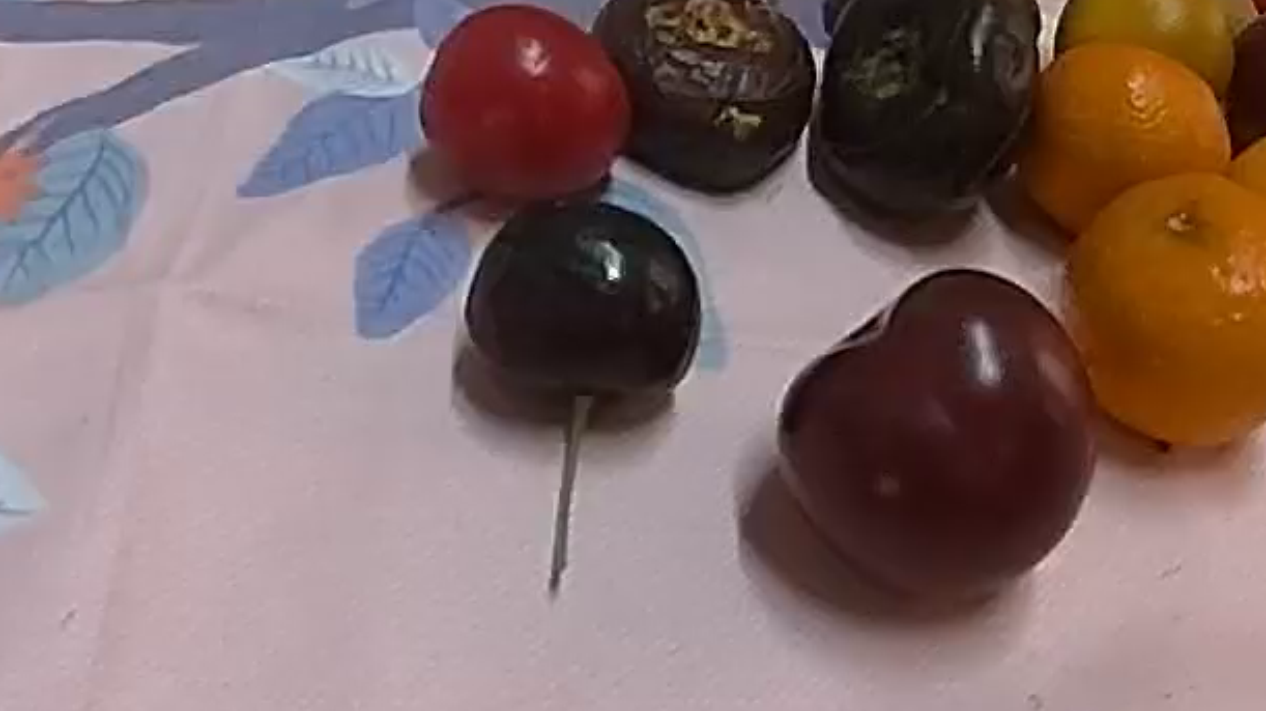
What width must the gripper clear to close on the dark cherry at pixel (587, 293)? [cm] Something like 3.1 cm.
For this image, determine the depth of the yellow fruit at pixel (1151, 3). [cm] Around 21.1 cm.
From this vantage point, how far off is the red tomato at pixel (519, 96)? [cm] The red tomato at pixel (519, 96) sits about 18.8 cm away.
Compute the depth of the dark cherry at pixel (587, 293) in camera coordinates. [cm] The depth is 16.3 cm.
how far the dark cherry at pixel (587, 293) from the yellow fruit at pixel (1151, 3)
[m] Somewhere around 0.135 m.
